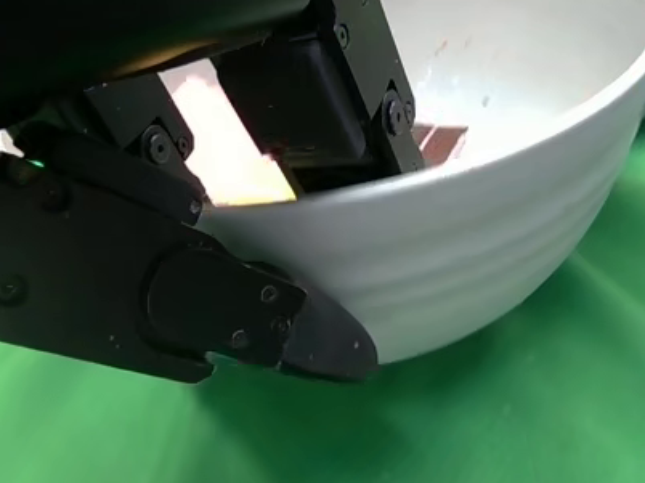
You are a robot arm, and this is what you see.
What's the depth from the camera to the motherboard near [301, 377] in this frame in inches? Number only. Not visible
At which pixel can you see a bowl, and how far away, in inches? [509, 169], 4.9 inches
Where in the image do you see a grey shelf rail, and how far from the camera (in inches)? Not in frame
